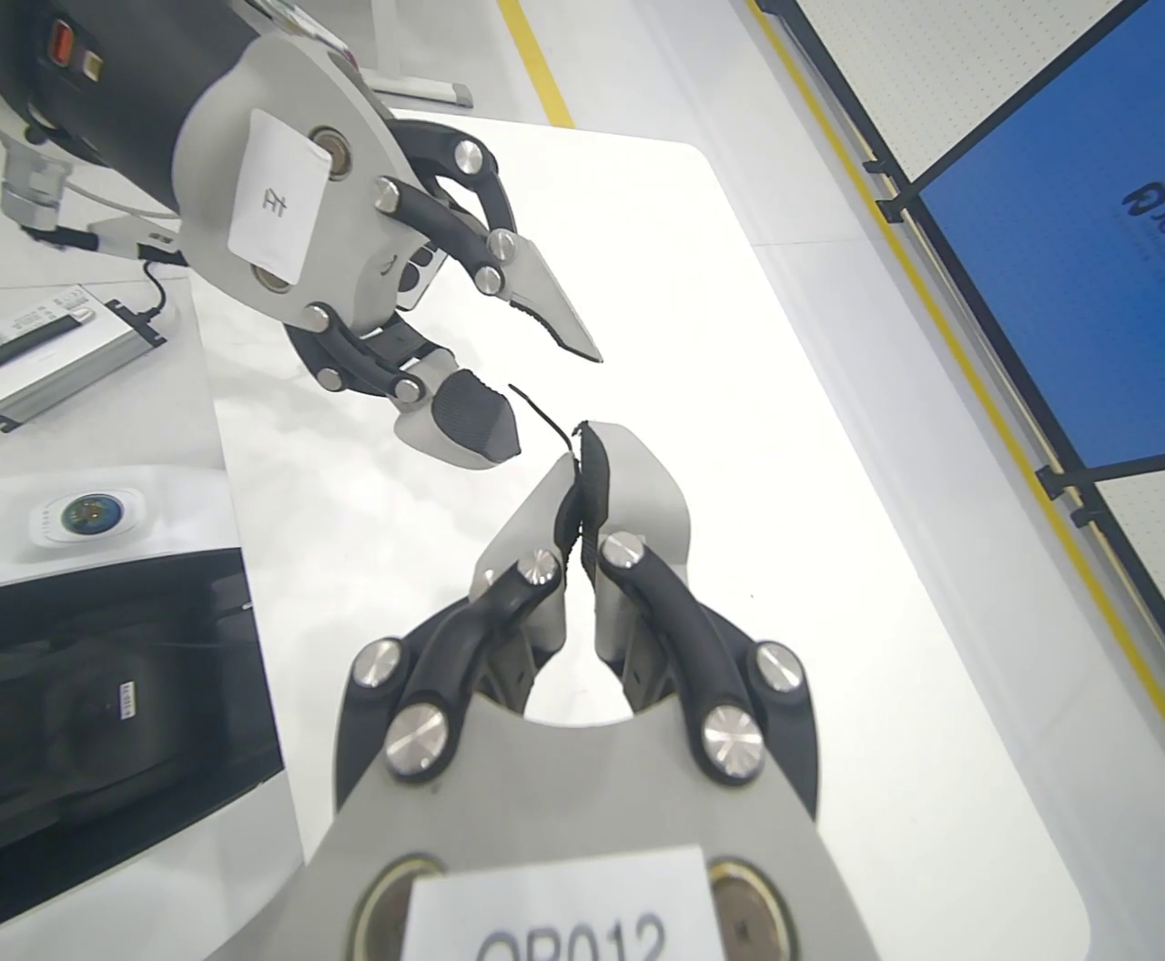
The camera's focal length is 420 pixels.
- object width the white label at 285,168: 2 cm.
